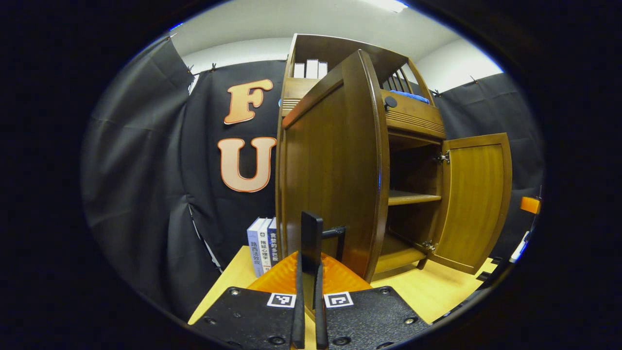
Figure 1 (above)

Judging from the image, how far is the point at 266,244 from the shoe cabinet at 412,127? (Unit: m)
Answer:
0.641 meters.
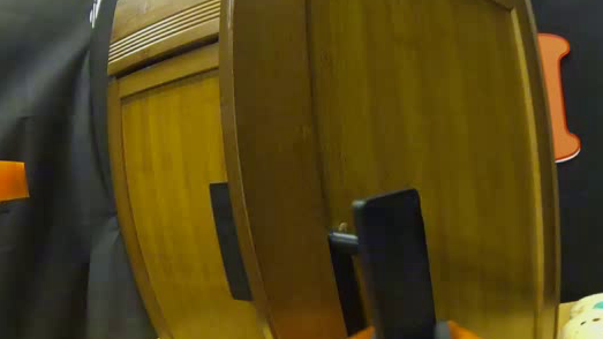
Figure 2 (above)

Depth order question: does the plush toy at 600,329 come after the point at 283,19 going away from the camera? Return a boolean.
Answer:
True
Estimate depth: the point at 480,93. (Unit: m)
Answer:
0.236 meters.
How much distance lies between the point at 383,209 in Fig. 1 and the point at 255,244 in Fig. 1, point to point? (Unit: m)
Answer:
0.488 meters.
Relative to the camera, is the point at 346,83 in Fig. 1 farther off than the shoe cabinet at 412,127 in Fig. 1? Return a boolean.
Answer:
False
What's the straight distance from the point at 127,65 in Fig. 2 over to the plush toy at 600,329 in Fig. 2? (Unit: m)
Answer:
0.883 meters.
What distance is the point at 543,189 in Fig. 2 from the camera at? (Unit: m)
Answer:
0.287 meters.
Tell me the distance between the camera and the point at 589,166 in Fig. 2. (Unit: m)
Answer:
0.644 meters.
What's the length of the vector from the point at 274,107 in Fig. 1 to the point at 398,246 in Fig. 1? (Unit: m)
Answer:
1.005 meters.
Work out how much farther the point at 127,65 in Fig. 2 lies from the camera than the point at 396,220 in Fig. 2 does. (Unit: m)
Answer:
0.359 meters.
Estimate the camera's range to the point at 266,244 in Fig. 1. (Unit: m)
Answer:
0.471 meters.
